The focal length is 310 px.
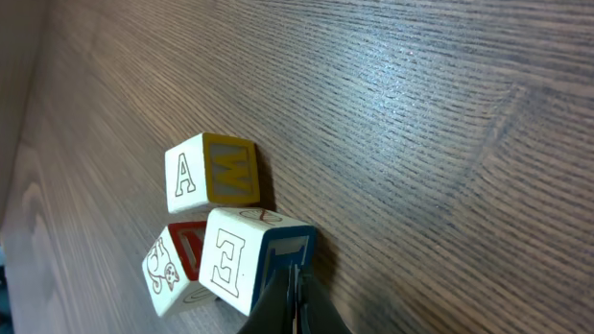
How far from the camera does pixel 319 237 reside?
123mm

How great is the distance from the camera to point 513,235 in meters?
0.084

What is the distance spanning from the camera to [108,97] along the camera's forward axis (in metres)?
0.273

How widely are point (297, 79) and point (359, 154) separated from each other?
4.6 centimetres

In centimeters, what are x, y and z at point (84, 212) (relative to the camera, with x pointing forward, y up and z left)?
(28.8, -4.3, 19.8)

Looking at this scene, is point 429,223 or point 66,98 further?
point 66,98

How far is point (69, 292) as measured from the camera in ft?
0.975

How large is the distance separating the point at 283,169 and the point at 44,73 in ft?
1.564

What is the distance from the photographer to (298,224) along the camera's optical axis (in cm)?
11.7

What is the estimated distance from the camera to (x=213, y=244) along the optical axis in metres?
0.115

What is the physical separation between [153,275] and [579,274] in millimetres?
150

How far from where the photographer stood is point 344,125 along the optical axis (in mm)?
120

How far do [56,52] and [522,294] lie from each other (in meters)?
0.529

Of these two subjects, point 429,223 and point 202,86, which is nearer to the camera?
point 429,223

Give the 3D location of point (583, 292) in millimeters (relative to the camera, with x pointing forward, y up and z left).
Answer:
(75, -30, -69)

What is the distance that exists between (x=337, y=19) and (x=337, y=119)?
4.2 cm

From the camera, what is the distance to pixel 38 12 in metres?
0.453

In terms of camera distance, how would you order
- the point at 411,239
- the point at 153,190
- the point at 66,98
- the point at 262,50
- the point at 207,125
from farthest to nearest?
the point at 66,98 → the point at 153,190 → the point at 207,125 → the point at 262,50 → the point at 411,239

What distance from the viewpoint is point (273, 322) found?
61mm

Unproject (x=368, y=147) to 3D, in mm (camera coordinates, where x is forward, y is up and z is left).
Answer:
(113, 7, -26)

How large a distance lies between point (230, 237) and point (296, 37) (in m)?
0.091

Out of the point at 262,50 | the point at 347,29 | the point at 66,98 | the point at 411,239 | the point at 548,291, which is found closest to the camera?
the point at 548,291

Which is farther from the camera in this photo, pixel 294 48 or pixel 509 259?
pixel 294 48
